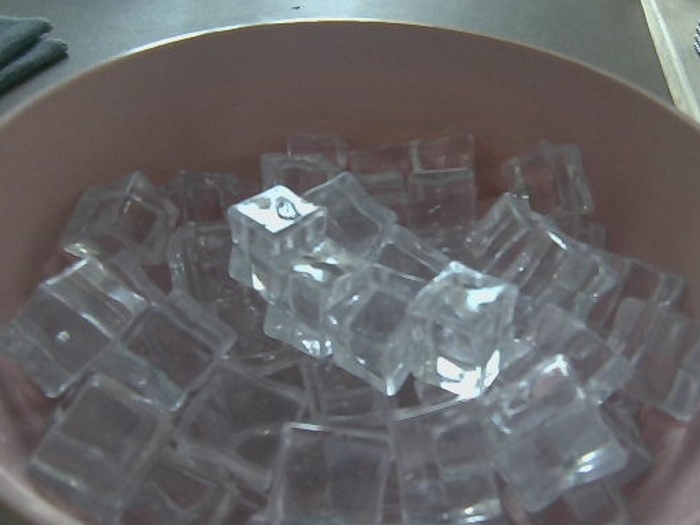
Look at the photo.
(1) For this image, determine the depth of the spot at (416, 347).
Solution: 0.164 metres.
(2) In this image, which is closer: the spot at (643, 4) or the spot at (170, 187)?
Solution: The spot at (170, 187).
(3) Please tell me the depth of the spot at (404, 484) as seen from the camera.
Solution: 0.140 metres.
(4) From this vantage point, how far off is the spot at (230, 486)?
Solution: 0.142 metres.
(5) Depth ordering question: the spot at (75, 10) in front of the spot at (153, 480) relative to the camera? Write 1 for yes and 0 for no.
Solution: 0
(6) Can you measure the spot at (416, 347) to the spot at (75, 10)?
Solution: 0.431 metres.
